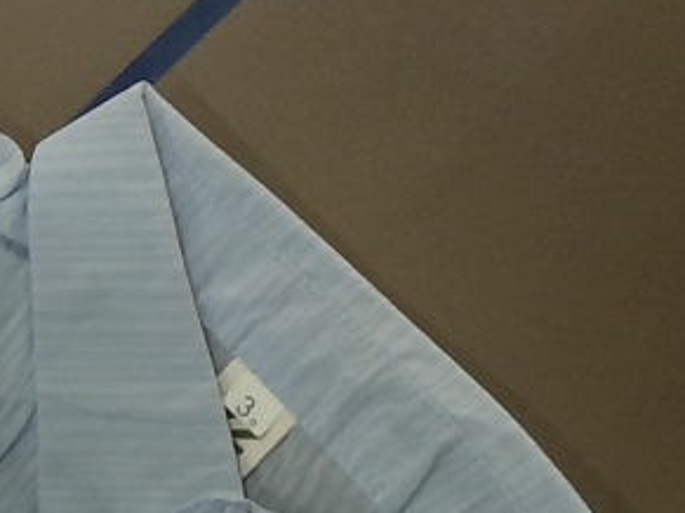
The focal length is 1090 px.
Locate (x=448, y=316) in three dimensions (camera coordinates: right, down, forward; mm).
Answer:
(29, 16, 300)

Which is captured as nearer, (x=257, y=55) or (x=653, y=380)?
(x=653, y=380)

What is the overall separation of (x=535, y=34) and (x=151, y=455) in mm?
158

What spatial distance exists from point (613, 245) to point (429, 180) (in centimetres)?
5.2

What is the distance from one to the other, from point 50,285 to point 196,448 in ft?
0.21

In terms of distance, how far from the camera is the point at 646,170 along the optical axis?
0.30 meters

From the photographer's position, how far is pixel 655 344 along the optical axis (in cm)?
29.3

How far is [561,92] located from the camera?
306 millimetres

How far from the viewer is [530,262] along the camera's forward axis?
300mm

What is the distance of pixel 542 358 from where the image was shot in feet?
0.97

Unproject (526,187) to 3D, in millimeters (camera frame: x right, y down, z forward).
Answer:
(49, -19, 303)

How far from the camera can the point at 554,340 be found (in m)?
0.30

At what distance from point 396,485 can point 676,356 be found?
0.08 meters

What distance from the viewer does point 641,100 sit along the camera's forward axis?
0.30 m

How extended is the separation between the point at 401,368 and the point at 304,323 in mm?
29

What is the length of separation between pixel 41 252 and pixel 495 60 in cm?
13.9

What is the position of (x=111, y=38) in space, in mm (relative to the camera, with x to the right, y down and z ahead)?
(-68, -65, 321)

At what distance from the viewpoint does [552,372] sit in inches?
11.62

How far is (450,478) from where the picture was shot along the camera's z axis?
0.29m

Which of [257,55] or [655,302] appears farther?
[257,55]
